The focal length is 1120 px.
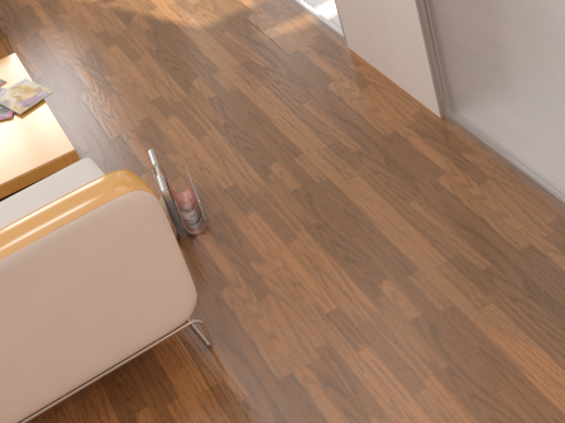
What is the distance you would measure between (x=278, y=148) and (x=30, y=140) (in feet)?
3.17

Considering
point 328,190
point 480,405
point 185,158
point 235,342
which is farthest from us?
point 185,158

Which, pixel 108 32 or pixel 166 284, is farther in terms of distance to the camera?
pixel 108 32

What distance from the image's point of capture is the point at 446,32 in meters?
3.59

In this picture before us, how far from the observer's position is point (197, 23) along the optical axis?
499 centimetres

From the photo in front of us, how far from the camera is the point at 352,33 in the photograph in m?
4.36

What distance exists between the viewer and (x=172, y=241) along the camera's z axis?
3.03m

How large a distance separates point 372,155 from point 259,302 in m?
0.74

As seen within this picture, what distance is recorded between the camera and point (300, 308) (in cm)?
336

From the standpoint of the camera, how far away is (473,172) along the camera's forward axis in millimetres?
3653

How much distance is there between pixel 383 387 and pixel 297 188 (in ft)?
3.24

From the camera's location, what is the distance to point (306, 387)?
311 cm

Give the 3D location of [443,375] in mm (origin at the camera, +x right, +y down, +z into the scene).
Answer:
(425, 435, 3015)

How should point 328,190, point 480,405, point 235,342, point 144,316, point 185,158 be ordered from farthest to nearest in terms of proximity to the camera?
point 185,158, point 328,190, point 235,342, point 144,316, point 480,405

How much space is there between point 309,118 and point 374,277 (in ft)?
3.14

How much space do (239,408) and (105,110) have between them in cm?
187

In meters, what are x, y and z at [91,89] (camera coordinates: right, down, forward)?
(-0.82, -0.53, 4.77)

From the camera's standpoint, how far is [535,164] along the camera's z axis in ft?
11.4

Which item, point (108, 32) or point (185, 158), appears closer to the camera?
point (185, 158)

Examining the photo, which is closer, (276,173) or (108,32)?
(276,173)

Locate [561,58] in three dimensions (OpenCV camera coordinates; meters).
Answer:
(0.75, -0.41, 3.00)

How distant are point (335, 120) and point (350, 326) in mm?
1075

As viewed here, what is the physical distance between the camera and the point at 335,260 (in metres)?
3.49
